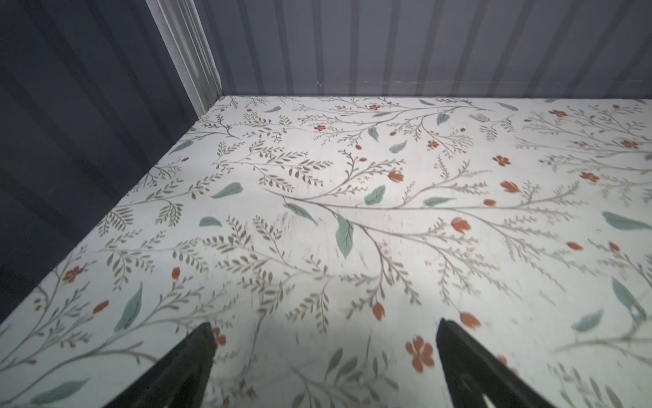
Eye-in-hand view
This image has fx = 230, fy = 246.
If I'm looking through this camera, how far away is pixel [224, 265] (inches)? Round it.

7 inches.

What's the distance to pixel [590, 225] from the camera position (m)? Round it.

0.18 meters.

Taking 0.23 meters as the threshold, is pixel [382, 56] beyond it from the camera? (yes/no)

Yes.

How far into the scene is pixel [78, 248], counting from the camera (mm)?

194 millimeters.

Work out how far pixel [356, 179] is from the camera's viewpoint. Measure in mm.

233 millimeters.

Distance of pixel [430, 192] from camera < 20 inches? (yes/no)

Yes.

